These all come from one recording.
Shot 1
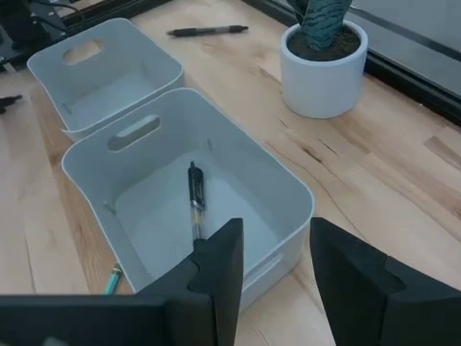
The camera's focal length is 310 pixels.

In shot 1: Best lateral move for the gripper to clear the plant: left.
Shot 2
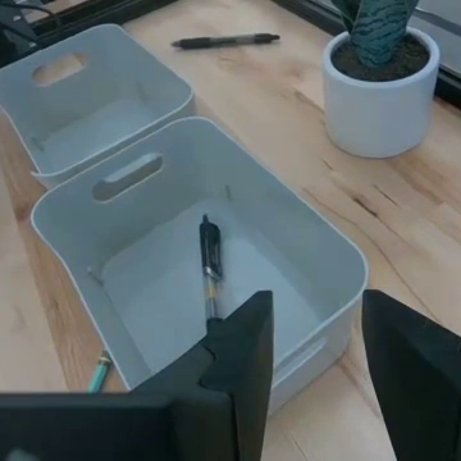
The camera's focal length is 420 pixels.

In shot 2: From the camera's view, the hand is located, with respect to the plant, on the left.
